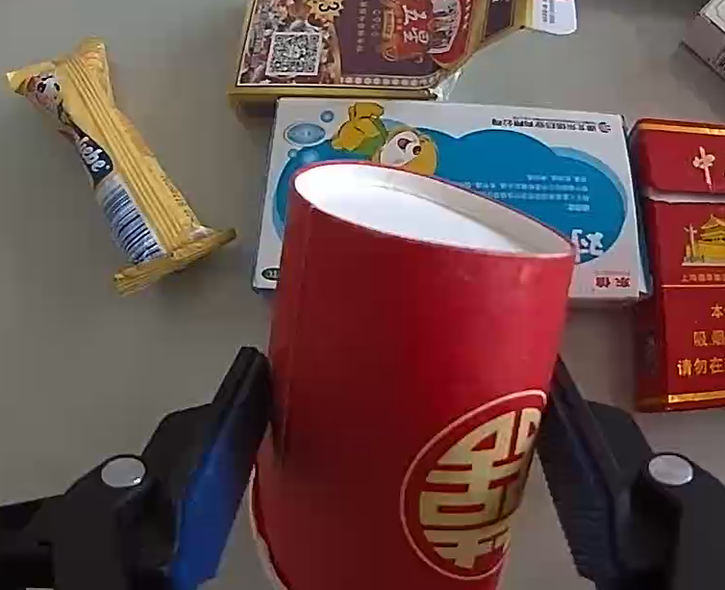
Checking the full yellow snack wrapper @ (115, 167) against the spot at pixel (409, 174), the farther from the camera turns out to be the full yellow snack wrapper @ (115, 167).
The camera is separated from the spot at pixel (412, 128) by 17 centimeters.
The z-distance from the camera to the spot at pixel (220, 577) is 17 centimeters.
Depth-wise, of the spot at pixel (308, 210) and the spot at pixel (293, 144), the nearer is the spot at pixel (308, 210).
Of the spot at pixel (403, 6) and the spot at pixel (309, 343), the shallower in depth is the spot at pixel (309, 343).
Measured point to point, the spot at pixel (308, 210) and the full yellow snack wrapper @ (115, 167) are 11 centimeters apart.
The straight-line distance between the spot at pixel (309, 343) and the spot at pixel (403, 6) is 14 centimeters.
